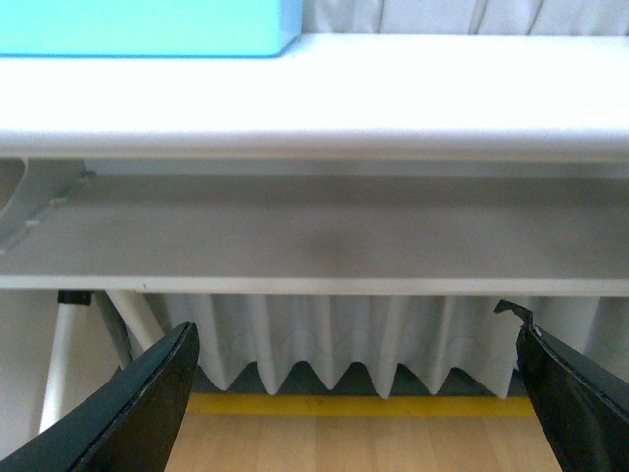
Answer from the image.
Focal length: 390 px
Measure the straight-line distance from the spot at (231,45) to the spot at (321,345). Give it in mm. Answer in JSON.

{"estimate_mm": 612}

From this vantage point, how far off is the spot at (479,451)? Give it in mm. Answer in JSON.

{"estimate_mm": 774}

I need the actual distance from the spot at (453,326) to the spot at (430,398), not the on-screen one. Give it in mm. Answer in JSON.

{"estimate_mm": 178}

